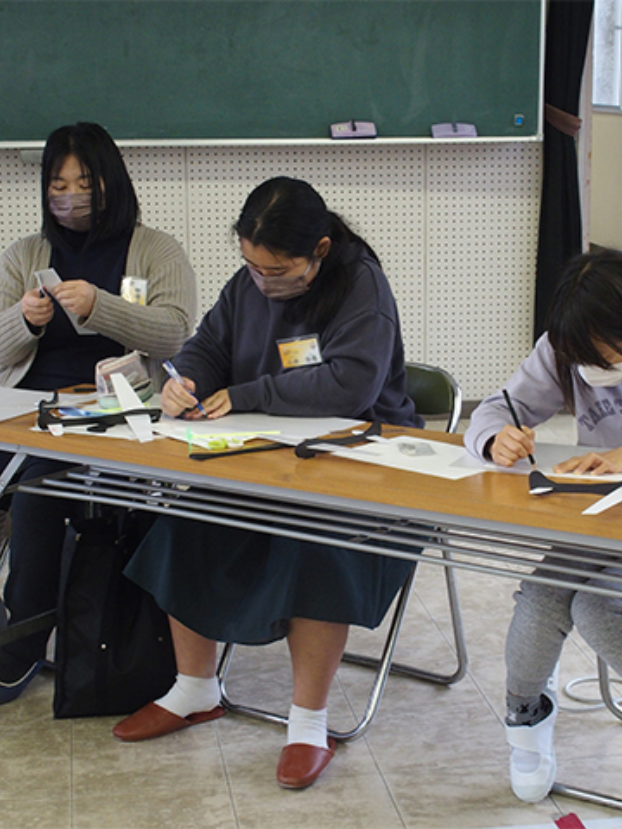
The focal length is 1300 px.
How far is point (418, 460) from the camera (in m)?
2.37
